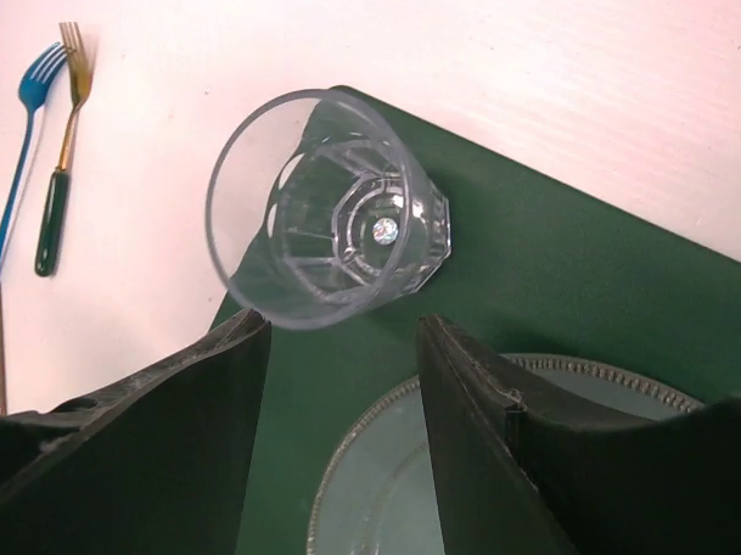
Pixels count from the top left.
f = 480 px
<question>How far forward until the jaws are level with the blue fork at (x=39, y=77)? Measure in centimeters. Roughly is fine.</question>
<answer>28cm</answer>
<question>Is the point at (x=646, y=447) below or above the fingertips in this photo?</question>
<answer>Below</answer>
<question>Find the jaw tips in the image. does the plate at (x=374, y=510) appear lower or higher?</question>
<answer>Lower</answer>
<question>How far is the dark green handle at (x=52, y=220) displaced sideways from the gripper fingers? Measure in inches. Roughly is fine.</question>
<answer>Left: 9in</answer>
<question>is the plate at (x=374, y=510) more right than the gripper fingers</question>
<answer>Yes</answer>
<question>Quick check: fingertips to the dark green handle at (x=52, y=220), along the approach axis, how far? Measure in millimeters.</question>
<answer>178mm</answer>
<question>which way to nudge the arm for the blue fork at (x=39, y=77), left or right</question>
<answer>Left</answer>
